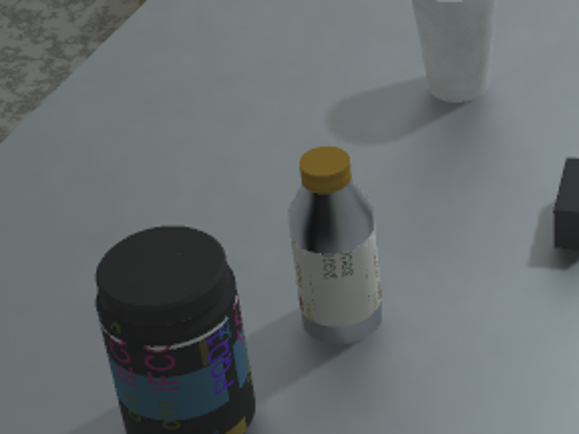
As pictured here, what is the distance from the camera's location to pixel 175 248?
33.74 inches

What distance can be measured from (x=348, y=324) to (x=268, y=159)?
211 mm

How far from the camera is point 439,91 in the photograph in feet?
3.78

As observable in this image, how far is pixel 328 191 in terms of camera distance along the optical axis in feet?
2.94

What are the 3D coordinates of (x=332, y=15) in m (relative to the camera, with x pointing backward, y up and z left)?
(-1.274, 0.170, -0.036)

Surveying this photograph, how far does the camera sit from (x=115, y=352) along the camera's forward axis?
0.85 metres

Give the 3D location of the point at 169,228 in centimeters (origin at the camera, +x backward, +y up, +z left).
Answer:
(-87.2, -0.6, 6.8)

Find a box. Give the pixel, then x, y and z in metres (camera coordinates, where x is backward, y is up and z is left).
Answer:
[577,203], at (-0.989, 0.008, -0.189)

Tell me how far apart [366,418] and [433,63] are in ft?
1.10

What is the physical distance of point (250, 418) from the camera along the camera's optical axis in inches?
35.50

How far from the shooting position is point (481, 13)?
1100mm

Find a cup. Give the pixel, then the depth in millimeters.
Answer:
(455, 25), 1101 millimeters

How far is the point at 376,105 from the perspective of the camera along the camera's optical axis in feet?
3.81

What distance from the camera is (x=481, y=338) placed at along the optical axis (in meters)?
0.95

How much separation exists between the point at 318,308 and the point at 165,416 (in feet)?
0.42

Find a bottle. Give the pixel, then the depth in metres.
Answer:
[334, 250], 0.910 metres

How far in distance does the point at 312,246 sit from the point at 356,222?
0.099ft
